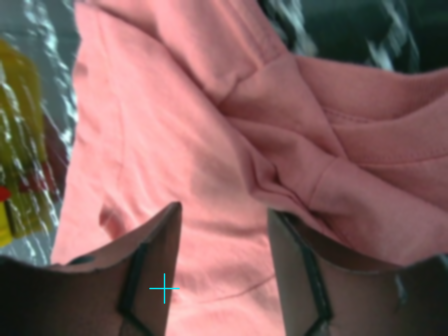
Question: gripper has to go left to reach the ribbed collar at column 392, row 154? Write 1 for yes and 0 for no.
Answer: 0

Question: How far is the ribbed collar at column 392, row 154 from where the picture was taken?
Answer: 10.3 centimeters

